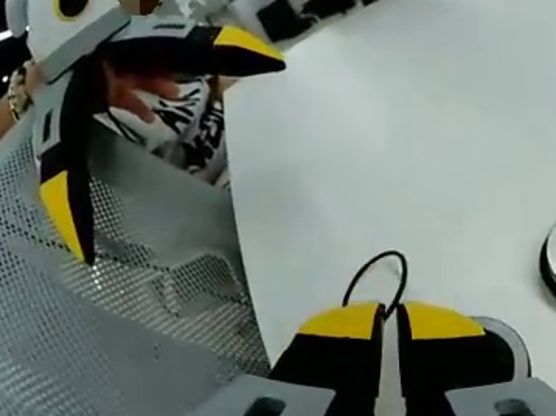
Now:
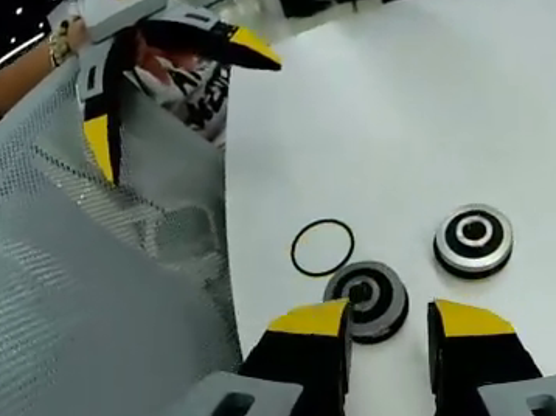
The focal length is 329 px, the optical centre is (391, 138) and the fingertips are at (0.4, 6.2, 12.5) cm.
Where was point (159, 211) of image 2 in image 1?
[163, 271]
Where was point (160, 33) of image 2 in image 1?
[128, 56]
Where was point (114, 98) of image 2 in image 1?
[79, 149]
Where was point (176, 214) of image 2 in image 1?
[188, 268]
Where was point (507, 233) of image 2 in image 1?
out of view
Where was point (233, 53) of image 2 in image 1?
[221, 60]
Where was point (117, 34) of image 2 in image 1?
[74, 67]
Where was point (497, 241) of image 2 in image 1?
out of view
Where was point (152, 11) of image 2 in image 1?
[114, 30]
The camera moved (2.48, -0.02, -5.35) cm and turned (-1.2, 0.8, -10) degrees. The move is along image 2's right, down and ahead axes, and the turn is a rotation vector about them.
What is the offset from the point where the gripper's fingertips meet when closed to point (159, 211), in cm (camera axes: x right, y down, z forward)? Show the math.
Match in image 1: (163, 271)
Lens distortion: too large to triangulate
Depth by eye ≈ 20.2 cm
Right of the camera ≈ -17.8 cm
Down from the camera ≈ 5.7 cm
Offset = (right, down, depth) − fingertips = (-17.8, 5.7, 20.2) − (0.4, 6.2, 12.5) = (-18.2, -0.5, 7.7) cm
Between the fingers? no
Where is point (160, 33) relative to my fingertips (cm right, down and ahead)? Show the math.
Match in image 1: (128, 56)
Lens distortion: too large to triangulate
Depth by eye ≈ 21.1 cm
Right of the camera ≈ -18.9 cm
Down from the camera ≈ -8.6 cm
Offset = (right, down, depth) − fingertips = (-18.9, -8.6, 21.1) − (0.4, 6.2, 12.5) = (-19.3, -14.8, 8.6) cm
Between the fingers? no
